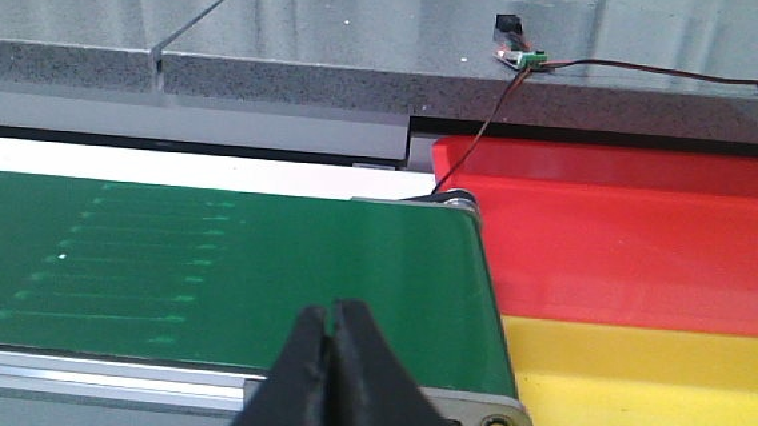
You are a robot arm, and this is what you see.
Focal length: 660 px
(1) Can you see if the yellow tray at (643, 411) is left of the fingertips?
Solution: no
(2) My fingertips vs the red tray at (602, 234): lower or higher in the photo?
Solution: lower
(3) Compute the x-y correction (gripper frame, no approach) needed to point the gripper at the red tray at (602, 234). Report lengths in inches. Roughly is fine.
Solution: right: 8 in, then down: 6 in
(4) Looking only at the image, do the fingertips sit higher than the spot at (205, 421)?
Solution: yes
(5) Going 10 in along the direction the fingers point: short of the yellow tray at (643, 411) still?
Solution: no
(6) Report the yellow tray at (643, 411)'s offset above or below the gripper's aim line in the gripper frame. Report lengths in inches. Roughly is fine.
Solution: down: 7 in
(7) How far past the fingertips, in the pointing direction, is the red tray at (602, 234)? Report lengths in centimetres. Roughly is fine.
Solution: ~37 cm
